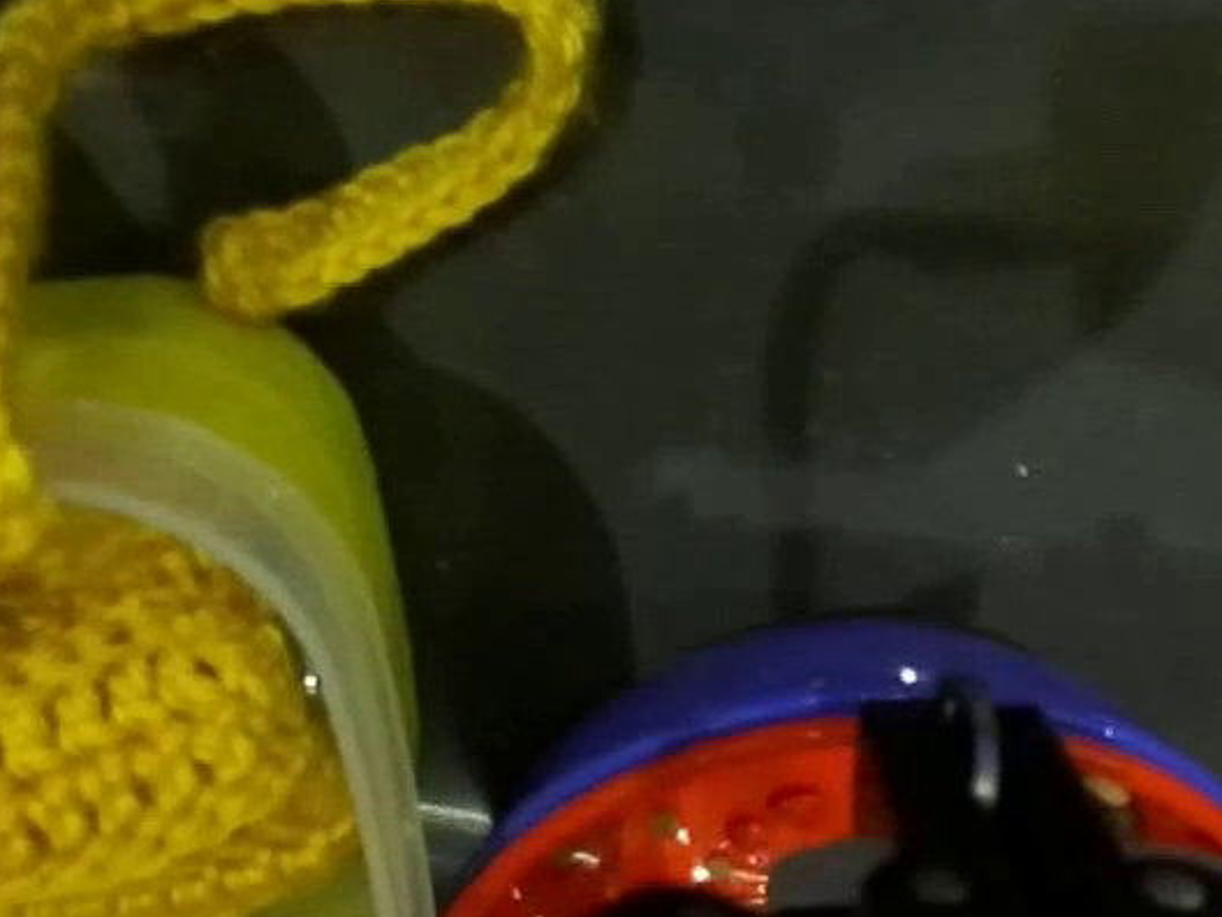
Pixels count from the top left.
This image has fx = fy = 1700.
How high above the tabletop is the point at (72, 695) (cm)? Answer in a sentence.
Its height is 6.0 centimeters.

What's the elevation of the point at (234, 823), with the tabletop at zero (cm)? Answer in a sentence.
It's 6.8 centimeters up.

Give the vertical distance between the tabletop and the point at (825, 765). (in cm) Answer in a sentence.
It's 5.1 centimeters up.

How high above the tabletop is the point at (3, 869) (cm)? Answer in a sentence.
It's 7.2 centimeters up.

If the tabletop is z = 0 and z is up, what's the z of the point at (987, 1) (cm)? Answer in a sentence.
Its height is 0.0 centimeters.

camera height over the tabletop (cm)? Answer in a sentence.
The camera is at 22.1 centimeters.

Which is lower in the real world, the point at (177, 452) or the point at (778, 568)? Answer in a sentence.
The point at (778, 568) is lower.

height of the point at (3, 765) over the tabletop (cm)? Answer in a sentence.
It's 6.6 centimeters up.

